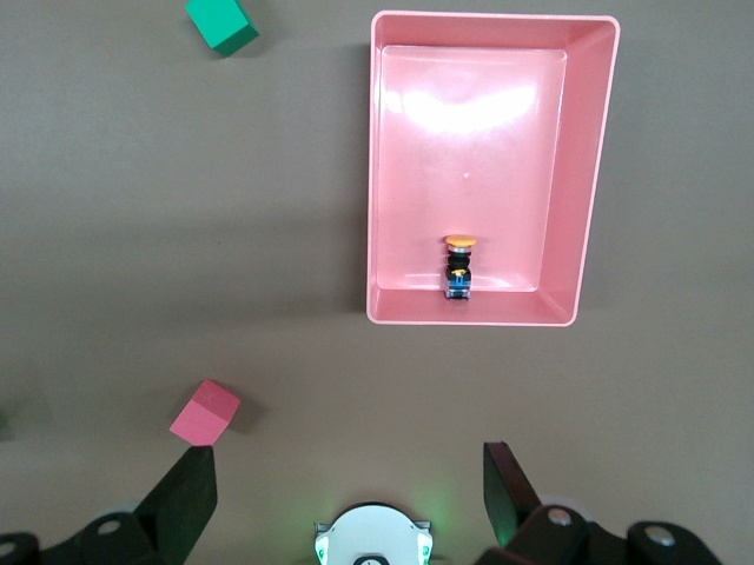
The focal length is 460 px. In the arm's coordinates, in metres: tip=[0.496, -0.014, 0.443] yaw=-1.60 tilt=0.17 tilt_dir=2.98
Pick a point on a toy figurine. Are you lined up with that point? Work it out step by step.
Toy figurine: at (456, 281)
Spot straight below the gripper: (374, 243)
Gap right in the image ≈ 0.104 m
Gap up in the image ≈ -0.058 m
Image right, in the arm's axes = (cos(yaw), sin(yaw)) = (cos(-1.60), sin(-1.60)) = (-0.029, -1.000)
Image up, in the arm's axes = (-sin(yaw), cos(yaw)) = (1.000, -0.029)
Move = gap right * image right + gap up * image up = 0.104 * (-0.029, -1.000) + (-0.058) * (1.000, -0.029) = (-0.061, -0.102) m
New position = tip + move = (0.496, -0.014) + (-0.061, -0.102) = (0.435, -0.116) m
Distance to move = sqrt((-0.061)^2 + (-0.102)^2) = 0.119 m
Lined up (within 0.02 m)? 0.119 >= 0.02, so no
